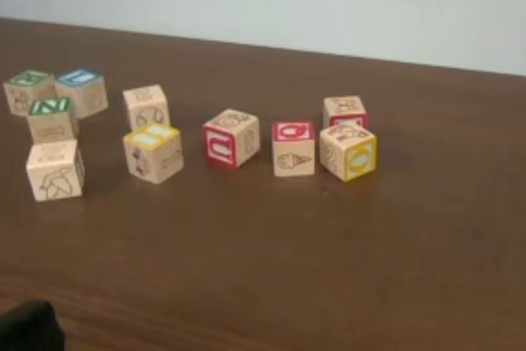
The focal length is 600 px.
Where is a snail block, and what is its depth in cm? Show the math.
Position in the image: (295, 135)
Opposite edges: (294, 122), (294, 175)
Size in pixels = 175 - 122 = 53 px
True size: about 4.0 cm
Depth = focal length * true size / size in pixels = 600 * 4.0 / 53 = 45.3 cm
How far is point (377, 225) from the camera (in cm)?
39.6
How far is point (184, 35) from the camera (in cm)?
68.9
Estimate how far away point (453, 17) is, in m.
0.60
